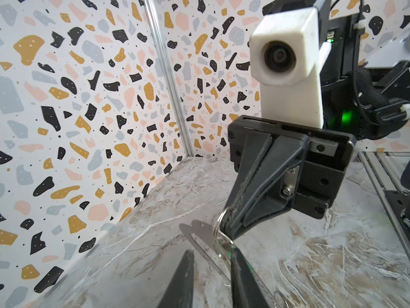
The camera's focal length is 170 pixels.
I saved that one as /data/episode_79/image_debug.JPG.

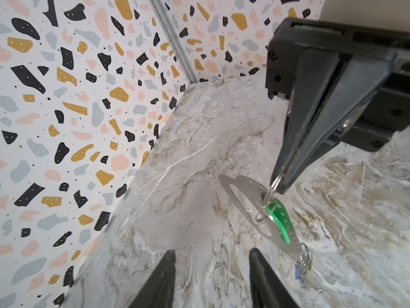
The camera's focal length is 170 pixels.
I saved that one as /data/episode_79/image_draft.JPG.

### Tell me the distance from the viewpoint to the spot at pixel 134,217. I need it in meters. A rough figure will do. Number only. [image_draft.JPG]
0.50

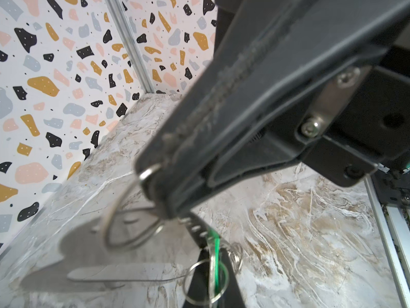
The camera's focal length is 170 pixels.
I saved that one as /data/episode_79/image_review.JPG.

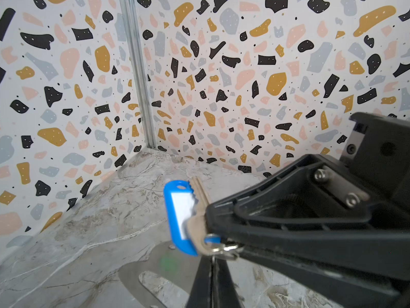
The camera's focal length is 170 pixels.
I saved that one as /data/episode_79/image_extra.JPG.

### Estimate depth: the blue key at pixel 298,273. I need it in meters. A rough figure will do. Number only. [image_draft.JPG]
0.28

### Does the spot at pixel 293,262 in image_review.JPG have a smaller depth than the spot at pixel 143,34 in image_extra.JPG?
yes

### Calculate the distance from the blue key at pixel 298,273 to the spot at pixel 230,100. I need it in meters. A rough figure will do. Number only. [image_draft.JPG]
0.52

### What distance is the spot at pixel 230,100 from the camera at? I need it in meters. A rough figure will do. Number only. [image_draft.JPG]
0.63

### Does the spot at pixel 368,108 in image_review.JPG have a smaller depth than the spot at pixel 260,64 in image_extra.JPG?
yes

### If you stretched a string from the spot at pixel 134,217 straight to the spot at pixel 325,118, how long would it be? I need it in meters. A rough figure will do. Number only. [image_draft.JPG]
0.53

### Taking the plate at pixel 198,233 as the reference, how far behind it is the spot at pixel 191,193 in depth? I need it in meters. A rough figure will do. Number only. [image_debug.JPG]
0.16

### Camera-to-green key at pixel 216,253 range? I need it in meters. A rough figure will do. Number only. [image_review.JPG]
0.08

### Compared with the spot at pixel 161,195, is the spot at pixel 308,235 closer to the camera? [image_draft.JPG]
yes

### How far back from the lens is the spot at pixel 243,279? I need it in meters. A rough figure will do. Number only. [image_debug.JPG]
0.07

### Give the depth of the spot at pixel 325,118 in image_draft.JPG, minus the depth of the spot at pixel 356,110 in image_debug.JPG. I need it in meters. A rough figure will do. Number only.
-0.09

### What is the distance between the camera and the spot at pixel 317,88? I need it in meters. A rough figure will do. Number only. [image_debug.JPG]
0.12

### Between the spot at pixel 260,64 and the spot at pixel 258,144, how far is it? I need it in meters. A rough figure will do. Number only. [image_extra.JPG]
0.25

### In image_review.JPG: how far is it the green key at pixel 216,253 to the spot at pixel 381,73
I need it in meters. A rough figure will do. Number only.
0.10

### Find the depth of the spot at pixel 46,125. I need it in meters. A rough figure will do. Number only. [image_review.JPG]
0.47

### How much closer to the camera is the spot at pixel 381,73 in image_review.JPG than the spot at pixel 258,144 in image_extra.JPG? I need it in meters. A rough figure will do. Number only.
0.59

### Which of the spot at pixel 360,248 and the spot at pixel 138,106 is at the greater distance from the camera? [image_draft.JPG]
spot at pixel 138,106

